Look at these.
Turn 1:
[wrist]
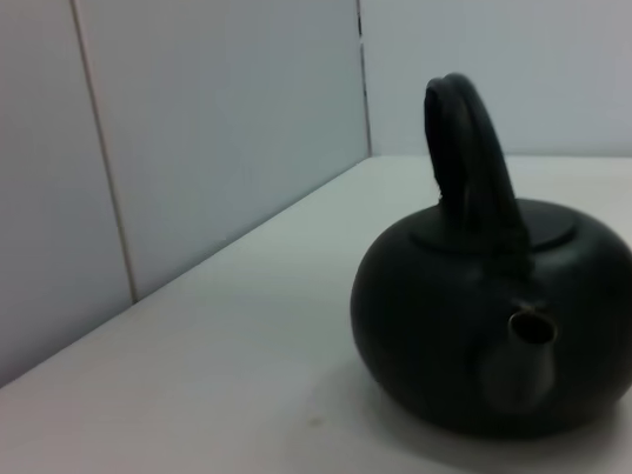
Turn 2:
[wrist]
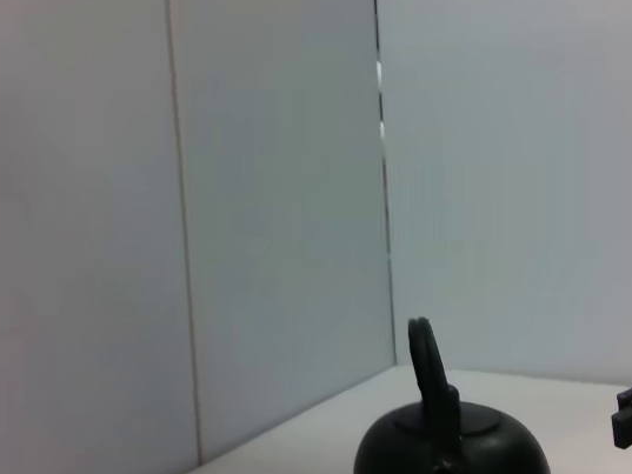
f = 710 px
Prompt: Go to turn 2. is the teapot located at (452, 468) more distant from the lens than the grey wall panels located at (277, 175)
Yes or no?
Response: No

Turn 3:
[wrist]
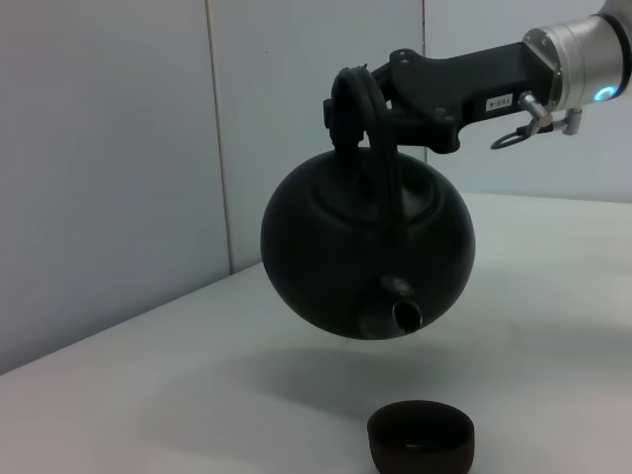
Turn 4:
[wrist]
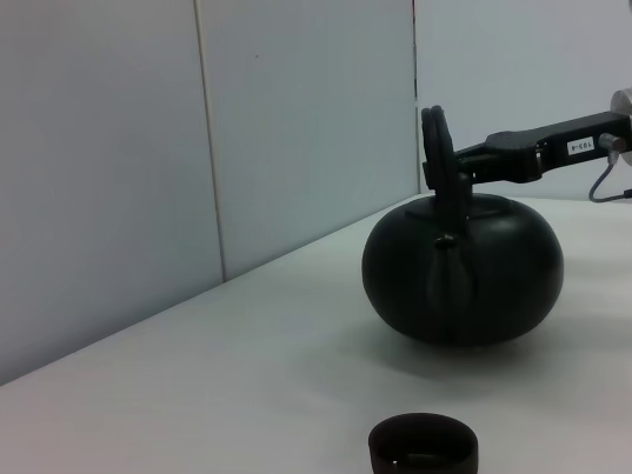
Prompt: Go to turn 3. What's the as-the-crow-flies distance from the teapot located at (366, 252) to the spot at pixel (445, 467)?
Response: I'd say 10.8 centimetres.

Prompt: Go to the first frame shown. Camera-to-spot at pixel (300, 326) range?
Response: Approximately 44.2 centimetres.

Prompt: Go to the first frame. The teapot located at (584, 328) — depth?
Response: Its depth is about 28.4 centimetres.

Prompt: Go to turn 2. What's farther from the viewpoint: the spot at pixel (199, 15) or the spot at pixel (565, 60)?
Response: The spot at pixel (565, 60), by depth.

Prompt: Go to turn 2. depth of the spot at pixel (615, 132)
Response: 83.7 centimetres, roughly.

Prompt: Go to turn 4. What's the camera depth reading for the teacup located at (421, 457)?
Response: It's about 36.1 centimetres away.

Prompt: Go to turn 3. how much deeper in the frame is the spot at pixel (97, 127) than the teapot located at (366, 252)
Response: The gap is 18.8 centimetres.

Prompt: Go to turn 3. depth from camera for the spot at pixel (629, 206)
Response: I'd say 84.0 centimetres.

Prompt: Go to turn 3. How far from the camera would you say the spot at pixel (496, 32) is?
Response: That's 89.7 centimetres.

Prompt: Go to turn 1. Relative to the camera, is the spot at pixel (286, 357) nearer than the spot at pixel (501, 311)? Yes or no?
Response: No

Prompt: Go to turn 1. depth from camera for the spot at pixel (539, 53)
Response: Close to 71.2 centimetres.

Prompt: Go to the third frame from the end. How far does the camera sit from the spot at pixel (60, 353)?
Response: About 54.7 centimetres from the camera.

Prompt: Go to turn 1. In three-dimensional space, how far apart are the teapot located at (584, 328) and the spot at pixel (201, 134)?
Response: That's roughly 34.8 centimetres.

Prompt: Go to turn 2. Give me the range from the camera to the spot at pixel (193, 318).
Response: It's about 66.5 centimetres away.

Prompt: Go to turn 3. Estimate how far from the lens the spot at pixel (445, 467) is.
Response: Roughly 32.7 centimetres.

